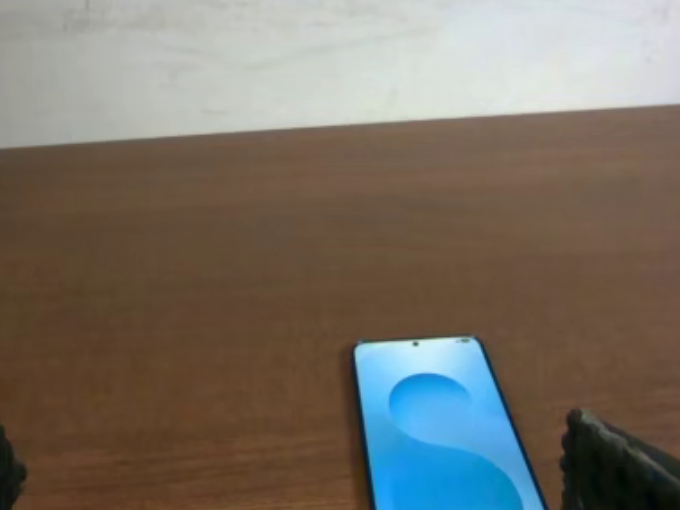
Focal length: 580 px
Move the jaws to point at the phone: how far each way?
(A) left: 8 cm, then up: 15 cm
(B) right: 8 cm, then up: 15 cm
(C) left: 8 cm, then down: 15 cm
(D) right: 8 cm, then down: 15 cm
(D)
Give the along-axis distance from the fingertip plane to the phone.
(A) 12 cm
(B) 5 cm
(A)
